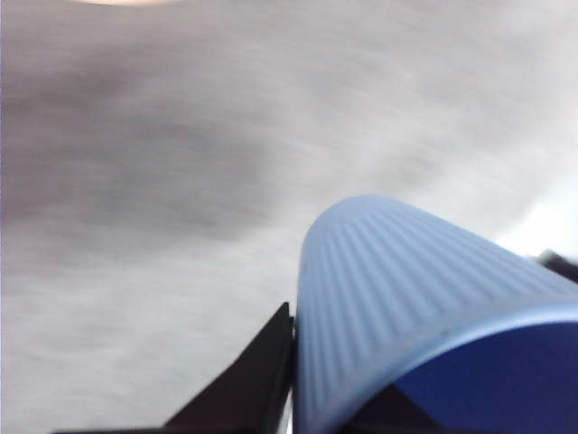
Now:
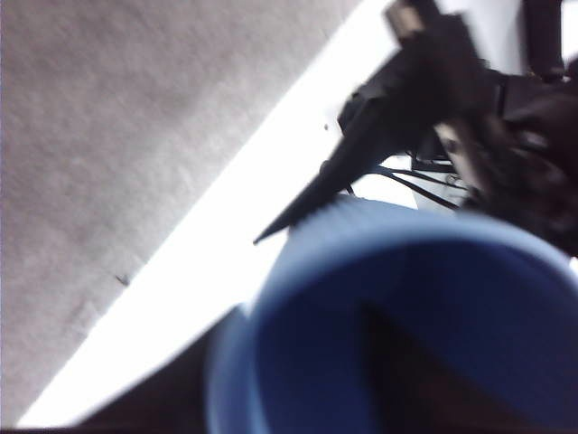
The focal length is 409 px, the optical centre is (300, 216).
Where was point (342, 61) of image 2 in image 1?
[536, 223]
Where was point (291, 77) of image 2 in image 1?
[498, 228]
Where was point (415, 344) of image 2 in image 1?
on the gripper
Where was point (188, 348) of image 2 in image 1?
on the gripper
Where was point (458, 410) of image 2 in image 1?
on the gripper
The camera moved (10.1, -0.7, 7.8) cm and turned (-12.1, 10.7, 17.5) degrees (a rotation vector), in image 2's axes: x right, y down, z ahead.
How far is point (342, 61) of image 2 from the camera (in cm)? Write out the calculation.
Same point in image 1: (536, 223)
Lens distortion: small
Without the rotation = (536, 223) rotated by (12.1, -10.7, -17.5) degrees = (429, 82)
Shift in x = 429 - 342 = 87 px
Pixels from centre = 429 - 300 = 129 px
Depth = (focal length · move right - pixels from centre · move ahead) / shift = (409 · 10.1 - 129 · 7.8) / 87 = (4130.9 - 1006.2) / 87 = 3124.7 / 87 = 35.9 cm
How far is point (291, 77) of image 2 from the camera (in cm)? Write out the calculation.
Same point in image 1: (498, 228)
Lens distortion: small
Without the rotation = (498, 228) rotated by (12.1, -10.7, -17.5) degrees = (398, 97)
Shift in x = 398 - 291 = 107 px
Pixels from centre = 398 - 300 = 98 px
Depth = (focal length · move right - pixels from centre · move ahead) / shift = (409 · 10.1 - 98 · 7.8) / 107 = (4130.9 - 764.4) / 107 = 3366.5 / 107 = 31.5 cm
